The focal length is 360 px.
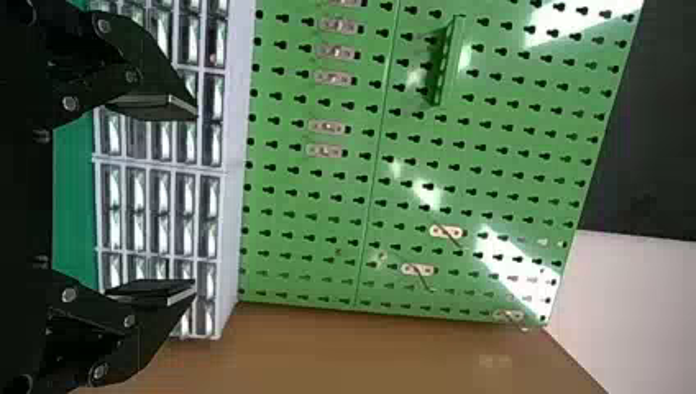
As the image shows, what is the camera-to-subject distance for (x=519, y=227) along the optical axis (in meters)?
0.82

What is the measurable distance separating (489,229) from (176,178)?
26.22 inches

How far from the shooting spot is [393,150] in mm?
762

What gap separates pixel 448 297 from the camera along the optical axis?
85.6 cm

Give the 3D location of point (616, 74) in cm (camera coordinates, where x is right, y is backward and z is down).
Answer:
(56.1, -73.7, -26.5)

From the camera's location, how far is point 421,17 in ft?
2.29

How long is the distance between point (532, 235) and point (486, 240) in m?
0.11

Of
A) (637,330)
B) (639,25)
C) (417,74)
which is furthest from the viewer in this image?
(637,330)

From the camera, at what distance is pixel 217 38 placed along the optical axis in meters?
0.58

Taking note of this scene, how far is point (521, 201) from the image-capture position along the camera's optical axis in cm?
80.1

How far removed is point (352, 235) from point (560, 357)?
1.844 ft

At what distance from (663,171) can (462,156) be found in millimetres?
553

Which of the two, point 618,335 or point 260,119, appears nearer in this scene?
point 260,119

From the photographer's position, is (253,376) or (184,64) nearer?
(184,64)

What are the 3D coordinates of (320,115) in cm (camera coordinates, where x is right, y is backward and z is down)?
(-6.0, -73.8, -17.6)

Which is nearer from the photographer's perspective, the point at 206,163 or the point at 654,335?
the point at 206,163

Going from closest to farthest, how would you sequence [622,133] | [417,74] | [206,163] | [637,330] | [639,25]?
1. [206,163]
2. [417,74]
3. [639,25]
4. [622,133]
5. [637,330]

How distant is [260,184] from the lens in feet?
2.53

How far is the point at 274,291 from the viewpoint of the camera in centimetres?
83.4

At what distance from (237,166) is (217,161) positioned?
7.1cm

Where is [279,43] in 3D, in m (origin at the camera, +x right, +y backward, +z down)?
(-0.142, -0.715, -0.318)

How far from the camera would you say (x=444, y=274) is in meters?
0.84

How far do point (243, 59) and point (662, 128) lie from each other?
973 millimetres
